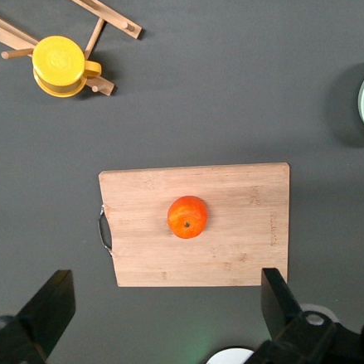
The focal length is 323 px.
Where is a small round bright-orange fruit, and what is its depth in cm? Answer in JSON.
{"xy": [187, 216], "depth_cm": 51.9}
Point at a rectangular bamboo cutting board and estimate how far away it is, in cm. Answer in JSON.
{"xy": [236, 248], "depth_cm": 58.9}
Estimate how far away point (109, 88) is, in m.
0.519
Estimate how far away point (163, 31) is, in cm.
50.2
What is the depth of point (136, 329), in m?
0.680
